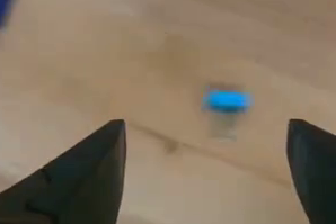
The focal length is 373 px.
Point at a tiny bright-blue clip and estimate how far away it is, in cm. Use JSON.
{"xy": [227, 101], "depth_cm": 14.4}
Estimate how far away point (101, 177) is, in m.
0.078
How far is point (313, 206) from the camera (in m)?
0.093
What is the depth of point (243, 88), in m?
0.143
